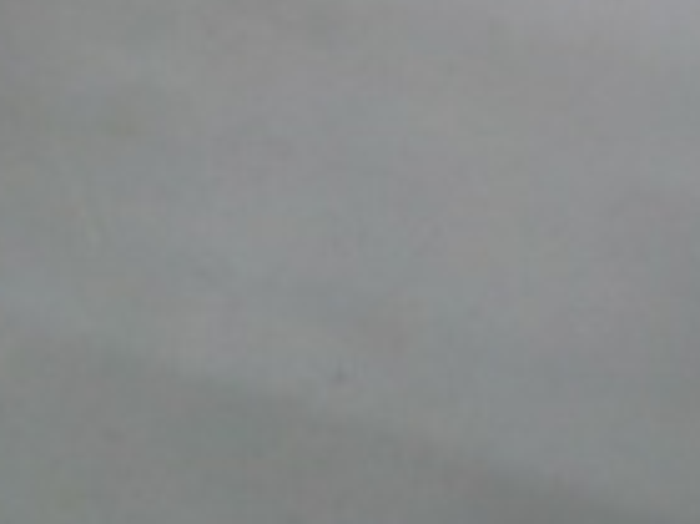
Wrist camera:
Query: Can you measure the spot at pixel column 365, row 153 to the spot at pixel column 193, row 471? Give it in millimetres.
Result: About 49 millimetres
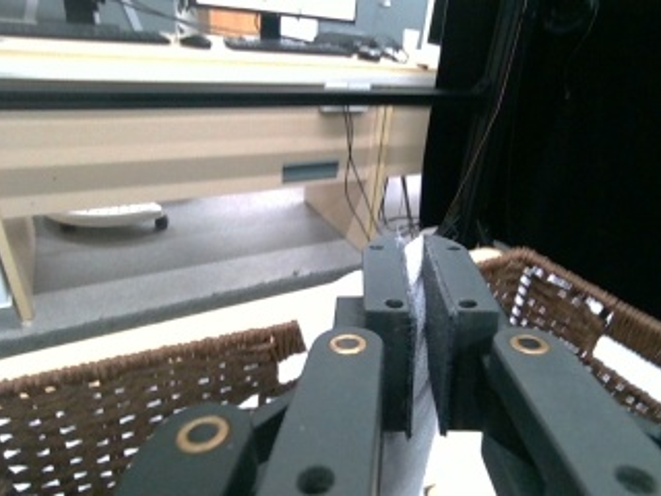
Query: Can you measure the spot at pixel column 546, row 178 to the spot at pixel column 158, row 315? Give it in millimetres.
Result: About 1346 millimetres
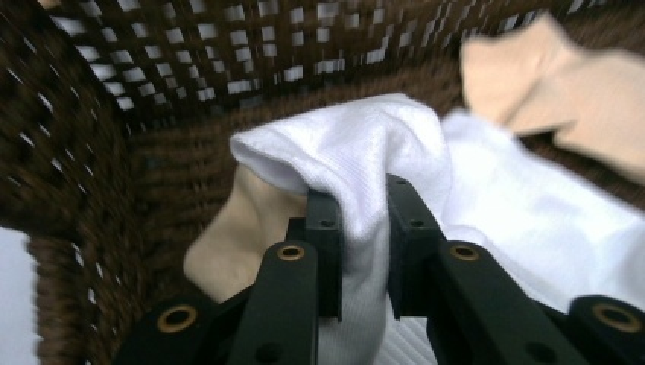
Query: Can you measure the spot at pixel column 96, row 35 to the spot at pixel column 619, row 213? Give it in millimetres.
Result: About 253 millimetres
